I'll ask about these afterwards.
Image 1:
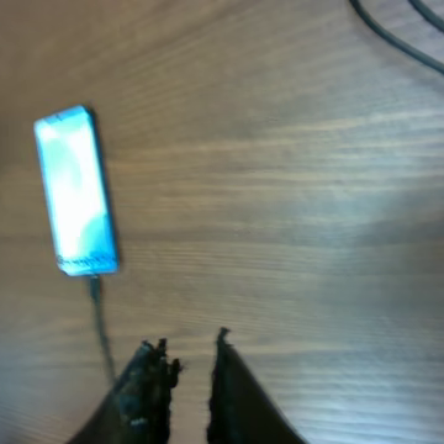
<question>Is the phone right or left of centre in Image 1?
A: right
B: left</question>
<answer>B</answer>
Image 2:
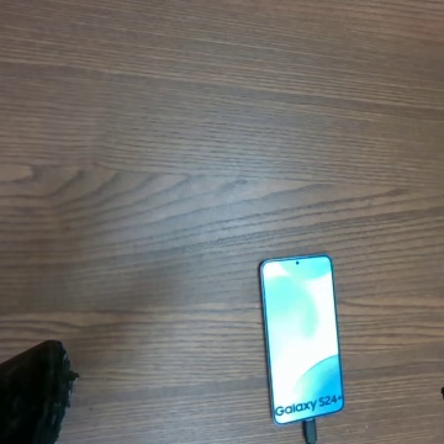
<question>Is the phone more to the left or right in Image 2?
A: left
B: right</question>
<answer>B</answer>
